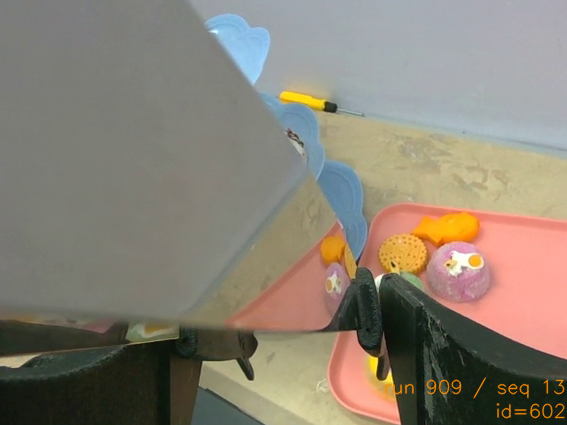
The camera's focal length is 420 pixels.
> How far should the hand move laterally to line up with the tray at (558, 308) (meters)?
right by 0.222
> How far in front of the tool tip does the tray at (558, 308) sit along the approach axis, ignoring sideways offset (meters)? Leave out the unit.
0.093
